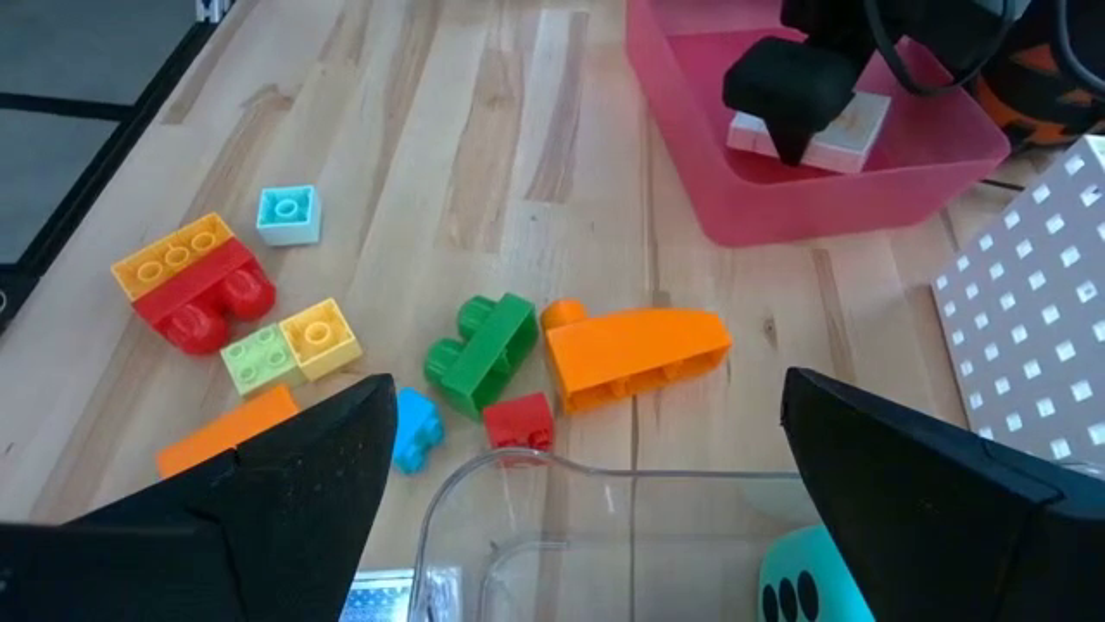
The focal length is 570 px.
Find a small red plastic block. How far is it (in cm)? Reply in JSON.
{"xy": [520, 424], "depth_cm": 27.4}
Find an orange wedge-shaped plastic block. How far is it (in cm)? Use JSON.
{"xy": [637, 353], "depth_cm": 29.6}
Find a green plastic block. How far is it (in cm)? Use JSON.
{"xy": [480, 342], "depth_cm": 29.5}
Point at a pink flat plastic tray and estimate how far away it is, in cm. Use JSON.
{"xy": [829, 199], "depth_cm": 33.8}
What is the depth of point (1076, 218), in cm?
26.4
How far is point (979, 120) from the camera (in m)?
0.351
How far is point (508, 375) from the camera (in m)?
0.311
